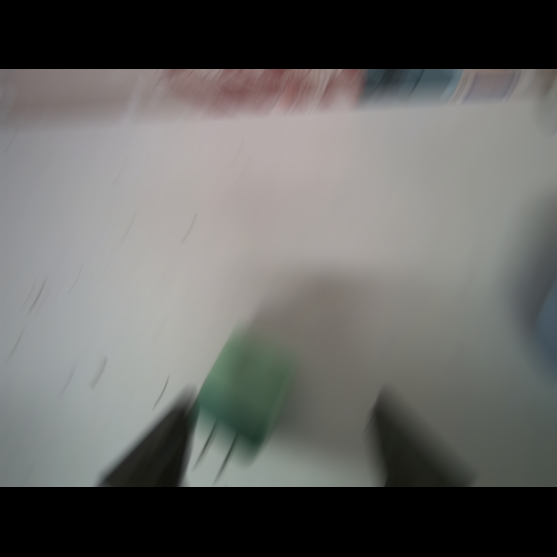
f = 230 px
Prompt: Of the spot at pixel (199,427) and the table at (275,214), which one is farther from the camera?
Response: The table at (275,214)

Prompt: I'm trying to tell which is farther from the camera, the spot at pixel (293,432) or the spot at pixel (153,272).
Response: The spot at pixel (153,272)

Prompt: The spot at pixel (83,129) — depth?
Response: About 0.286 meters

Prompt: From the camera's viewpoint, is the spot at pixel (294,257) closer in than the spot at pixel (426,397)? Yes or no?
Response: No

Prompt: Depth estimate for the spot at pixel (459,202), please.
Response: About 0.165 meters

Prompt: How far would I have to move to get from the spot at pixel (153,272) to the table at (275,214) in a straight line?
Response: About 0.108 meters

